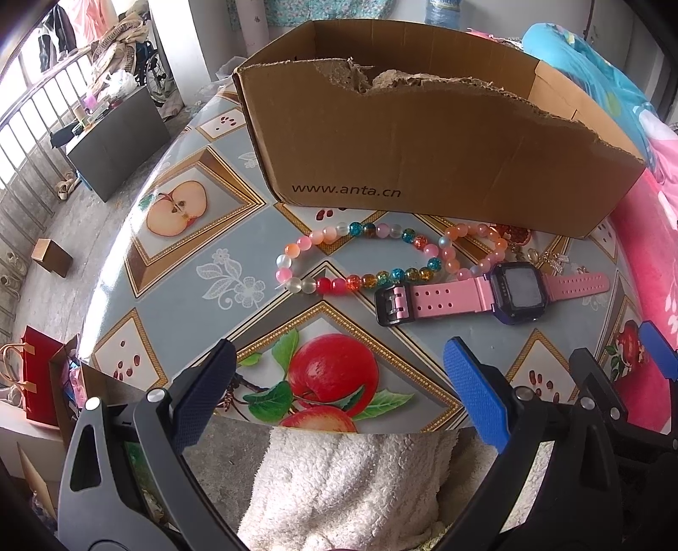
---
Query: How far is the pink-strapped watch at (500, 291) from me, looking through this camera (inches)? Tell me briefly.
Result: I'd estimate 5.7 inches.
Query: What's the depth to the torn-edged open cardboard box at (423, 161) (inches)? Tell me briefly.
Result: Roughly 5.9 inches.
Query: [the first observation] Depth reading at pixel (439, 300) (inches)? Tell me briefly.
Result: Around 6.0 inches.
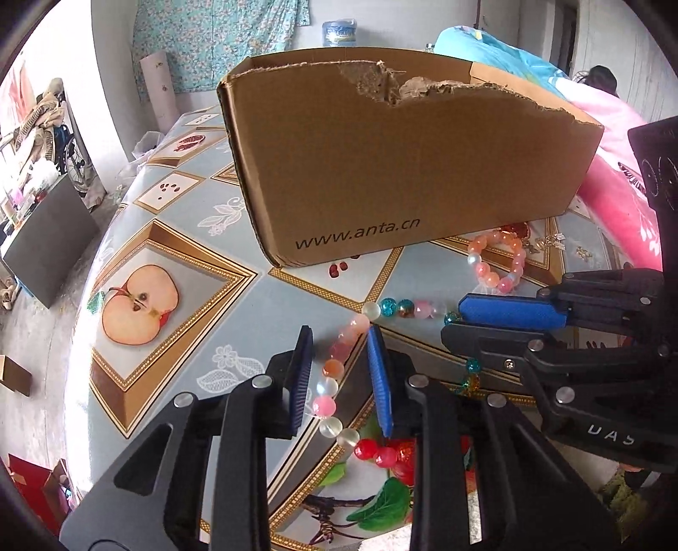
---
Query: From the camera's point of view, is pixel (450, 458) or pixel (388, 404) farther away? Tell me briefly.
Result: The farther one is pixel (388, 404).
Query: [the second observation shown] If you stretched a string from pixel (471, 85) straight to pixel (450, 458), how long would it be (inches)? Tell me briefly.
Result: That's roughly 5.7 inches.
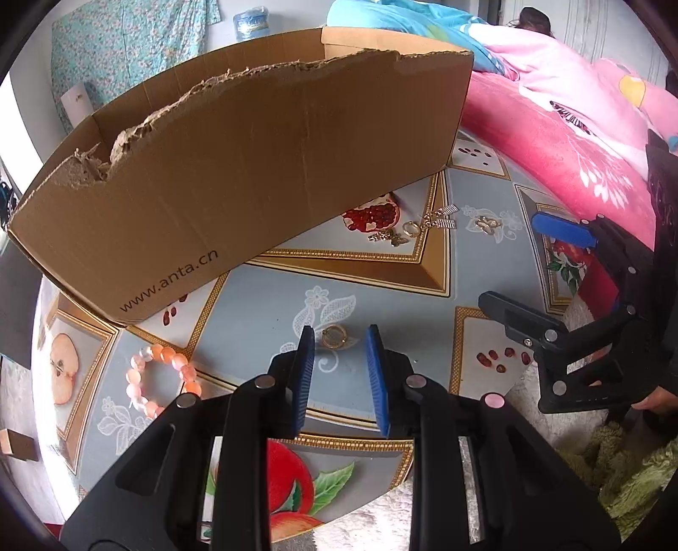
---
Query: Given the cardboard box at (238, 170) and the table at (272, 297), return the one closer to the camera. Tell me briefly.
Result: Going with the cardboard box.
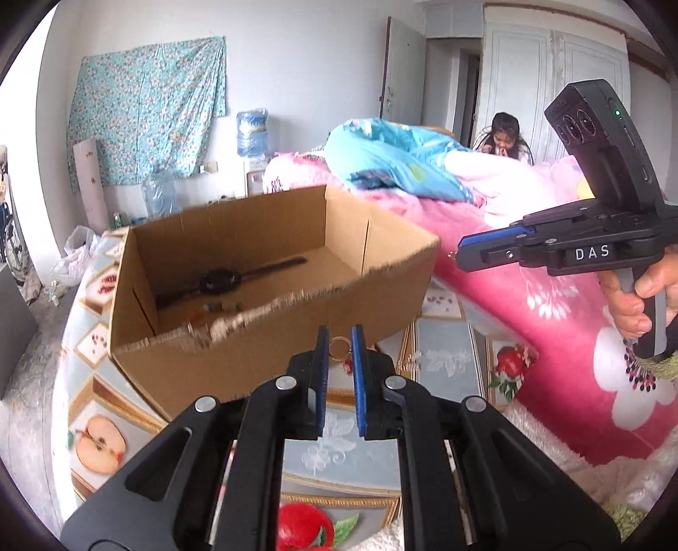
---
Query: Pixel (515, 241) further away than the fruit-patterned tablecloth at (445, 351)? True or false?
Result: False.
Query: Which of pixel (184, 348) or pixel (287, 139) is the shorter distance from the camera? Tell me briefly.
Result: pixel (184, 348)
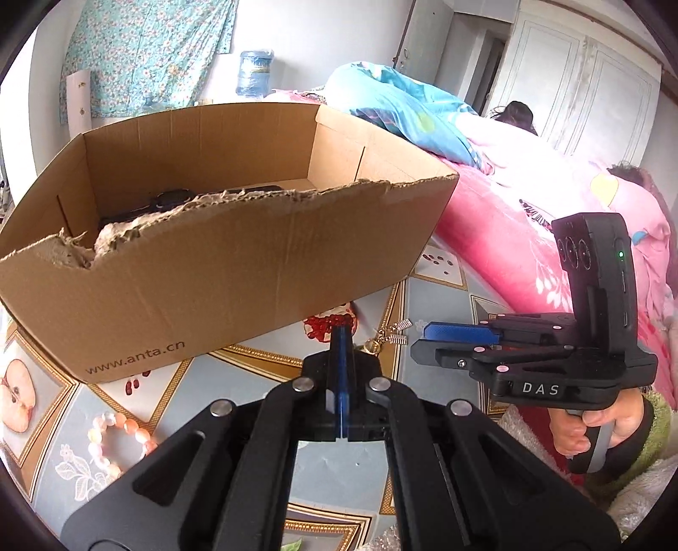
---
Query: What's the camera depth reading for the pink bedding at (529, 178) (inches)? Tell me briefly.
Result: The depth is 17.3 inches.
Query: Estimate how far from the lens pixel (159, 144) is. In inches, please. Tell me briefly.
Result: The camera is 8.2 inches from pixel (159, 144).
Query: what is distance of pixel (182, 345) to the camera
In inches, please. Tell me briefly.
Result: It's roughly 5.1 inches from the lens.
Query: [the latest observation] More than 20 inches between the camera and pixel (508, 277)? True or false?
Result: False.
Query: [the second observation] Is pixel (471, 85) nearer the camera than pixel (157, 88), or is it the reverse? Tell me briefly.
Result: Pixel (471, 85), it seems.
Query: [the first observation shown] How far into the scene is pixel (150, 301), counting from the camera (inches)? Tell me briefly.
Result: It's roughly 6.3 inches from the lens.
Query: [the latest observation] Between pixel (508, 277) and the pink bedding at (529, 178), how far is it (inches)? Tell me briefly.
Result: They're about 12.7 inches apart.
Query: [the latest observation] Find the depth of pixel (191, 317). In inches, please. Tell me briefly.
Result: Maybe 4.7 inches.
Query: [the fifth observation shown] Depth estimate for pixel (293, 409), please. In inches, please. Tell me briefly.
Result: Roughly 2.7 inches from the viewpoint.
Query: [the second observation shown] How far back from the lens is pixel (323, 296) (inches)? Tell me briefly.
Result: Roughly 5.9 inches.
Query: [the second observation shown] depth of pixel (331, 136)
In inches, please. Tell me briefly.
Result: 3.9 inches, roughly.
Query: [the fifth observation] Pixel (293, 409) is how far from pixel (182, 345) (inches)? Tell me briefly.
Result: Close to 4.0 inches.
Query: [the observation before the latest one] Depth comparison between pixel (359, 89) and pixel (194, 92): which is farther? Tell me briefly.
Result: It's pixel (359, 89).
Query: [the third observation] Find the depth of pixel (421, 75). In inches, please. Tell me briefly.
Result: Maybe 4.7 inches.
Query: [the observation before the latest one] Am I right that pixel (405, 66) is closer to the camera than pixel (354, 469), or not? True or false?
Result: False.
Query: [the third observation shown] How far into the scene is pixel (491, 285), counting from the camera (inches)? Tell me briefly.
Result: I'd say 5.8 inches.
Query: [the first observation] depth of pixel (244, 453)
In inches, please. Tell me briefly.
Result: Approximately 20.0 inches.
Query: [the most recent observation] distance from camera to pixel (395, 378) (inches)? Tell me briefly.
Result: Somewhere near 6.8 inches.
